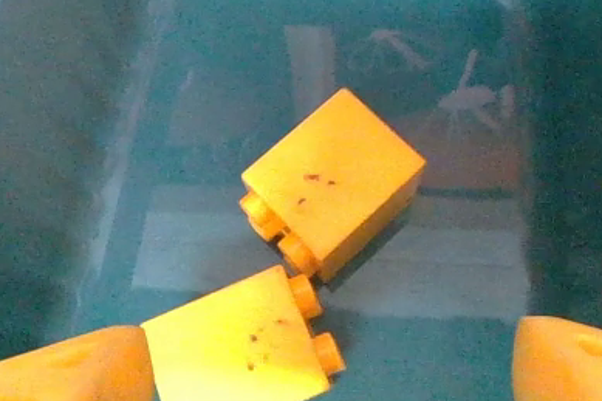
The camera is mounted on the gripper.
If you spun the picture half a turn, which of the boxy brick at [331, 178] or the flat-faced brick at [239, 356] would sit lower in the frame?
The boxy brick.

Which has fewer pixel columns between it and the image's right edge: the boxy brick at [331, 178] or the flat-faced brick at [239, 356]?
The boxy brick.

If the flat-faced brick at [239, 356] were packed so it is in the same image column as the boxy brick at [331, 178], would that mean pushing it right?
Yes.

Which has less clearance from the photo's bottom edge, the flat-faced brick at [239, 356] or the boxy brick at [331, 178]?
The flat-faced brick.

